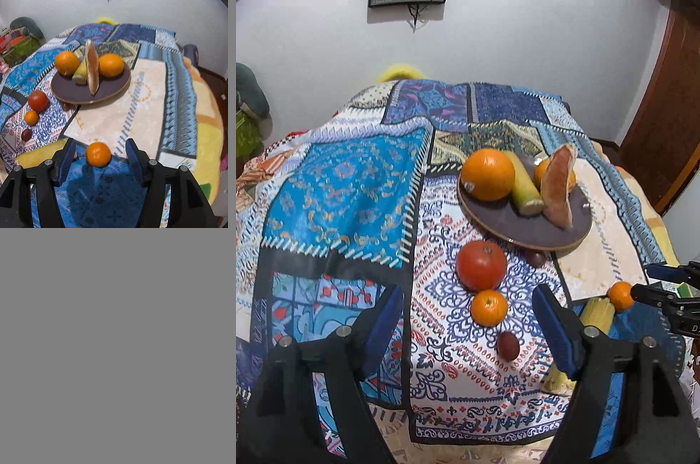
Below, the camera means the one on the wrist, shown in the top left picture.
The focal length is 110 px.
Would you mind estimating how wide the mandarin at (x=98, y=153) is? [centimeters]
Looks like 3.7 cm.
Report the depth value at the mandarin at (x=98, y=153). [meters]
I'd estimate 0.145 m.
